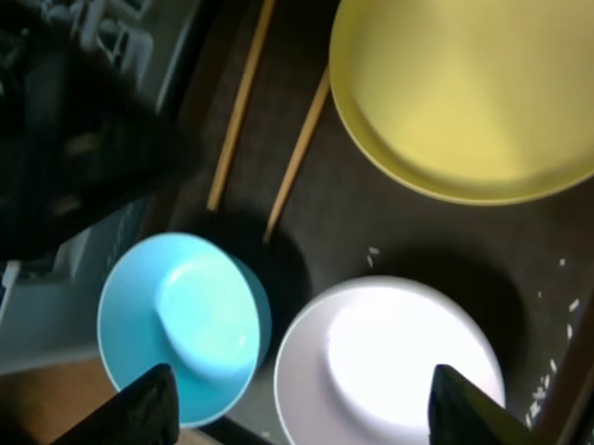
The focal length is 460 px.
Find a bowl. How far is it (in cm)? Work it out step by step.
Position in the image: (183, 311)
Edges: (106, 283), (255, 367)
Span in pixels = √((255 - 106)² + (367 - 283)²) = 171 px
Physical span ≈ 11.6 cm
Distance from the camera = focal length · physical span / span in pixels = 460 · 11.6 / 171 = 31.2 cm
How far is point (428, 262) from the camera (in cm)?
28.0
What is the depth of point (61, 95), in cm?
12.3
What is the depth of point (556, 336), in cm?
25.5
